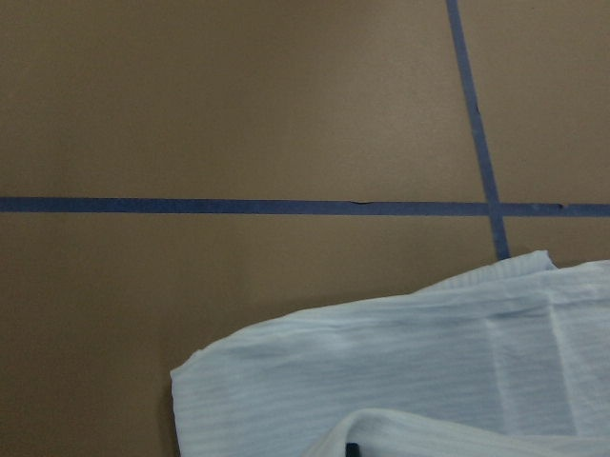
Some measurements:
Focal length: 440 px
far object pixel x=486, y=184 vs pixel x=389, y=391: pixel x=486, y=184
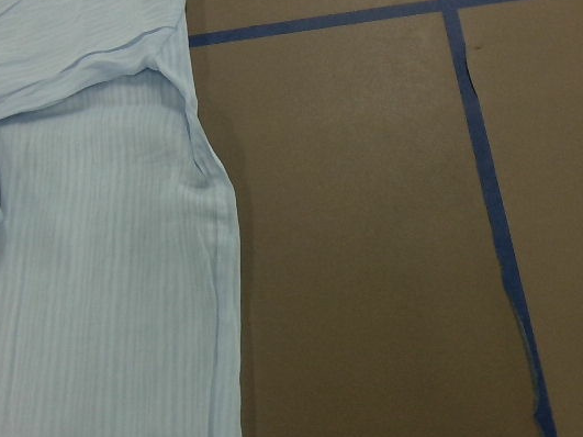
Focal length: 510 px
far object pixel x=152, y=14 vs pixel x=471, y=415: pixel x=152, y=14
